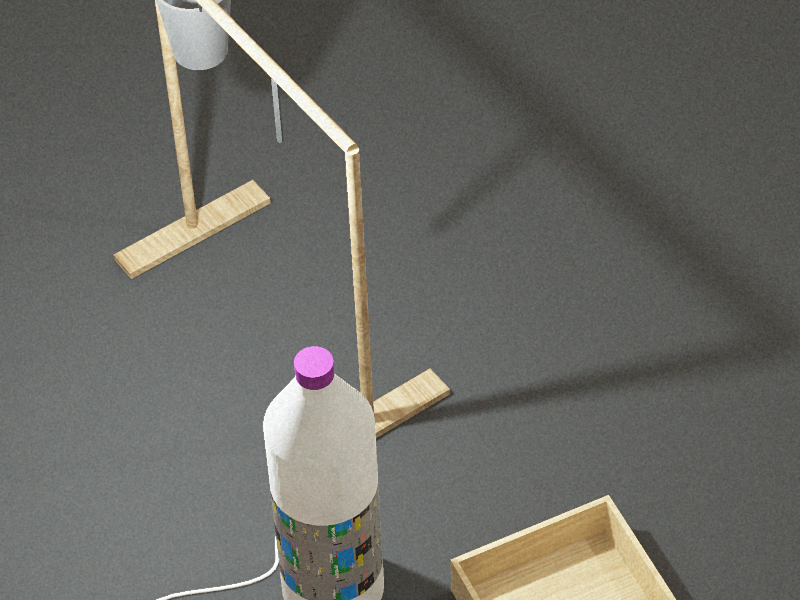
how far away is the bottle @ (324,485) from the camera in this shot 1.94 m
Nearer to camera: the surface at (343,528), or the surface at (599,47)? The surface at (343,528)
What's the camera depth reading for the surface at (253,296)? 2.34 m
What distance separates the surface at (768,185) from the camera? 2.41 m
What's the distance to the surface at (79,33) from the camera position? 2.57 m
